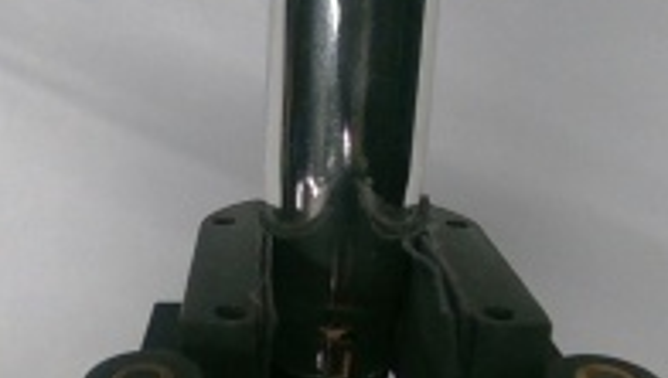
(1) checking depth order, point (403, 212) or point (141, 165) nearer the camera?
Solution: point (403, 212)
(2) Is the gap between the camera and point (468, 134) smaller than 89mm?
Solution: No
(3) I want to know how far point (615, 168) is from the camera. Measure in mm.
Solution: 163
